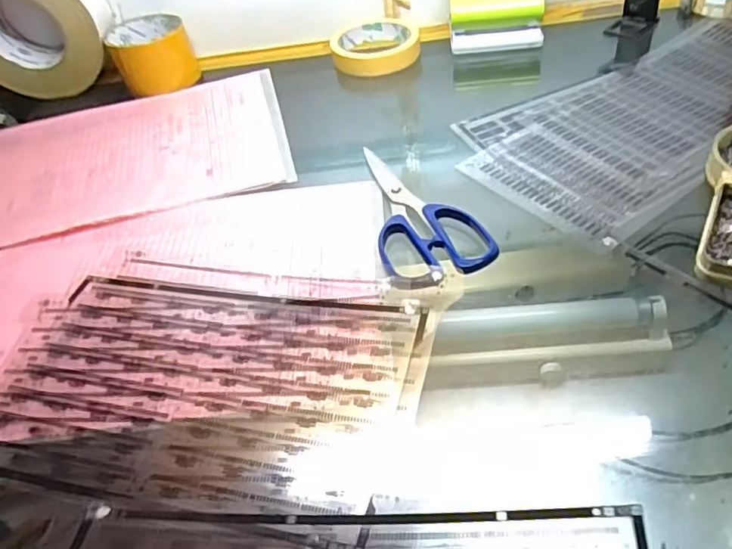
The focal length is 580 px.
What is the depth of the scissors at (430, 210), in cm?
43.5
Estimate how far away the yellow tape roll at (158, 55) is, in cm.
61.9
